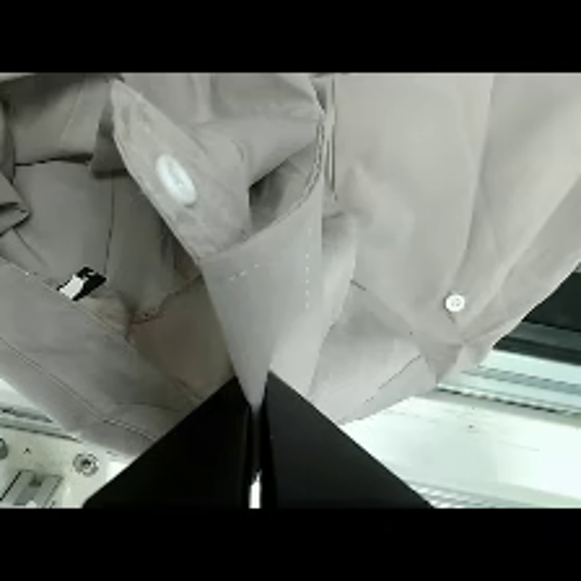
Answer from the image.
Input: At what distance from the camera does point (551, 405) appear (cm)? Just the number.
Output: 42.3
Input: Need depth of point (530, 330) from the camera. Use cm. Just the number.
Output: 40.4
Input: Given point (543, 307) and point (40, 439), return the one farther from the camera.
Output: point (40, 439)
